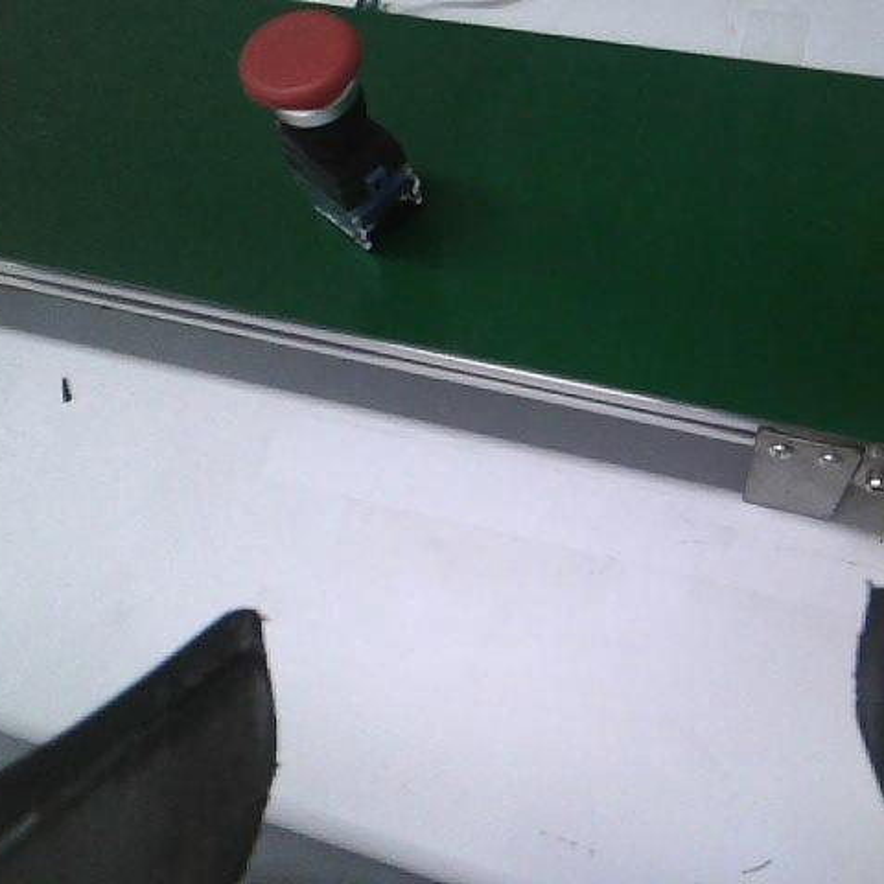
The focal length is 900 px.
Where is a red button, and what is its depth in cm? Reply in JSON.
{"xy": [301, 59], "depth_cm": 27.1}
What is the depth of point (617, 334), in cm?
31.1
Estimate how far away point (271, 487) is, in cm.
38.0
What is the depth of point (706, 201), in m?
0.33
